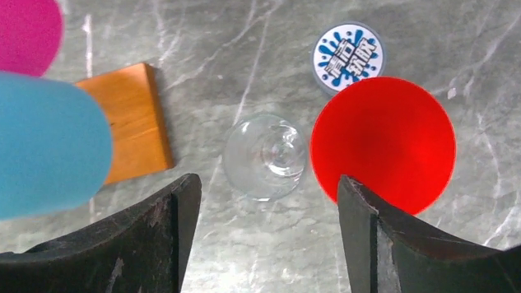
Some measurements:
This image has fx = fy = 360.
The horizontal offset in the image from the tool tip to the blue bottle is 11.6 centimetres to the left.
